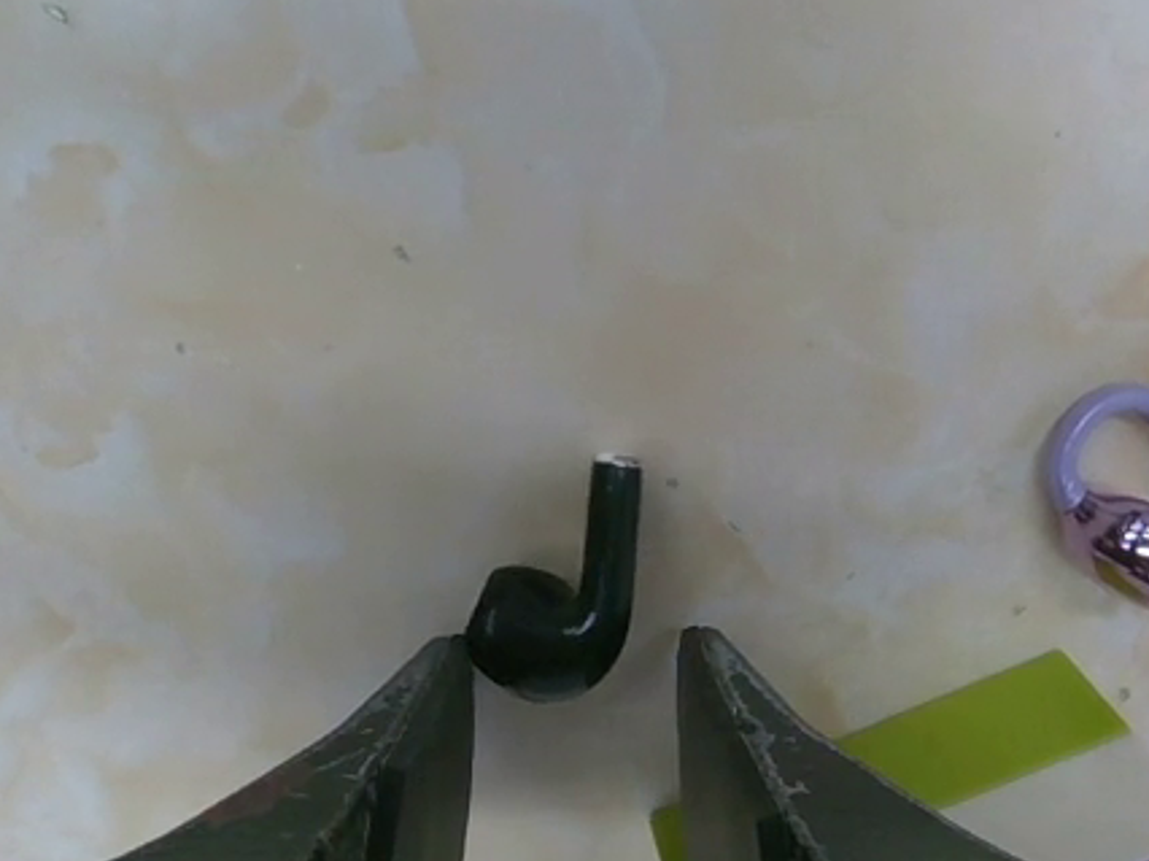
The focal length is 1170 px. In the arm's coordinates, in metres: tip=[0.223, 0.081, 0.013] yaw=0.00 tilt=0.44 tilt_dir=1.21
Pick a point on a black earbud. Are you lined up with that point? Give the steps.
Black earbud: pixel (548, 630)
Spot straight below the gripper: (571, 665)
Gap right in the picture ≈ -0.003 m
Gap up in the picture ≈ 0.007 m
Picture right, in the arm's axes = (cos(yaw), sin(yaw)) = (cos(0.00), sin(0.00)) = (1.000, 0.000)
Picture up, in the arm's axes = (-sin(yaw), cos(yaw)) = (0.000, 1.000)
Move = gap right × picture right + gap up × picture up = -0.003 × (1.000, 0.000) + 0.007 × (0.000, 1.000) = (-0.003, 0.007) m
Target = tip + move = (0.223, 0.081) + (-0.003, 0.007) = (0.220, 0.088) m
Distance to move = √((-0.003)² + 0.007²) = 0.008 m
Lined up (within 0.02 m)? 0.008 < 0.02, so yes
